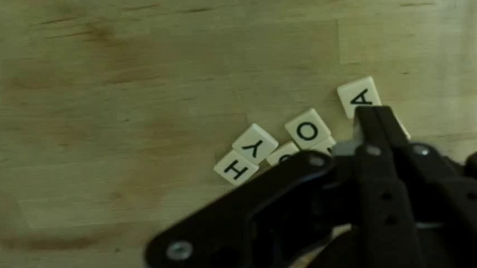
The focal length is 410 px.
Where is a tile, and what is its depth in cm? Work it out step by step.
Location: (256, 144)
Edges: (243, 133), (266, 156)
Apparent size = √((266 − 243)² + (156 − 133)²) = 33 px
True size ≈ 1.9 cm
Distance = focal length × true size ÷ apparent size = 410 × 1.9 ÷ 33 = 23.6 cm
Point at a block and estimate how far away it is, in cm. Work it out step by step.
Location: (357, 92)
Edges: (342, 103), (376, 91)
Apparent size = √((376 − 342)² + (103 − 91)²) = 36 px
True size ≈ 1.8 cm
Distance = focal length × true size ÷ apparent size = 410 × 1.8 ÷ 36 = 20.5 cm
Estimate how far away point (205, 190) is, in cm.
23.8
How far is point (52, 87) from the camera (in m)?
0.209
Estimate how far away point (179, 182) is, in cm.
23.5
